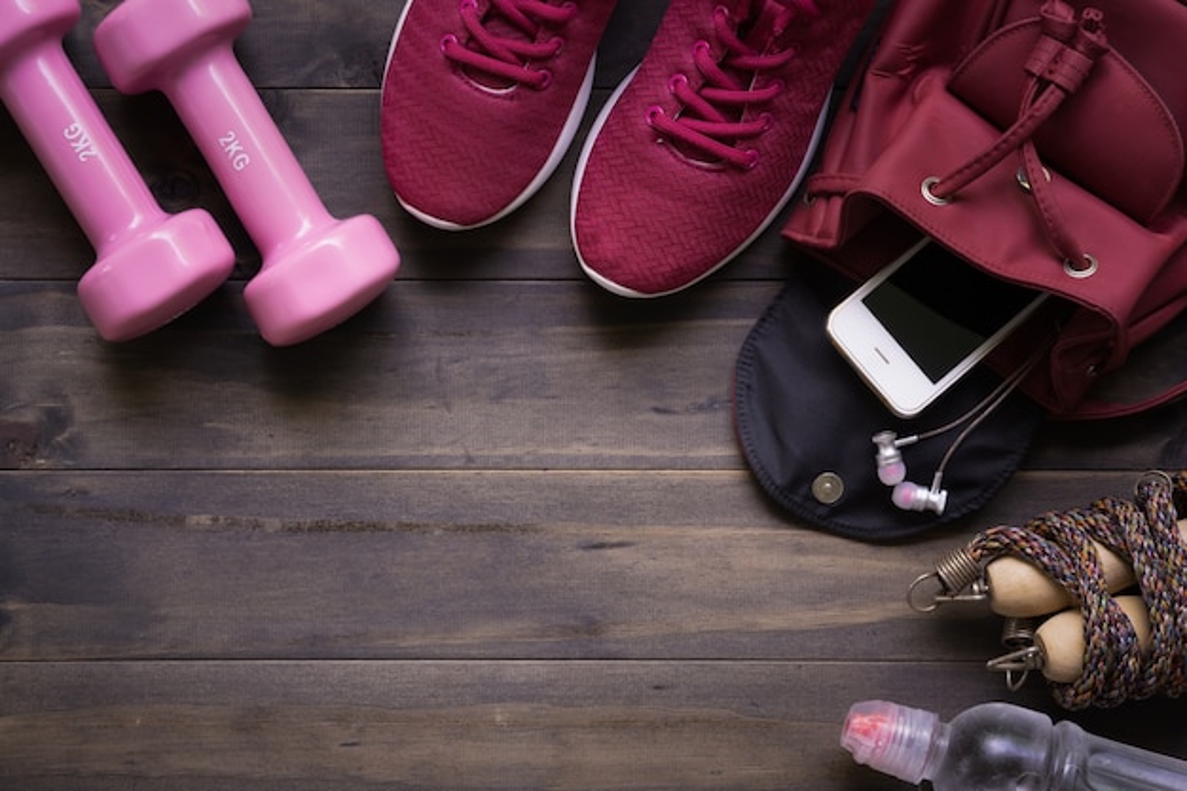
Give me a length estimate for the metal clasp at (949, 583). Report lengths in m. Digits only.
0.039

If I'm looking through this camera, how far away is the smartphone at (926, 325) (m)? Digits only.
0.896

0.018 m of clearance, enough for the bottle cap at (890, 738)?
No.

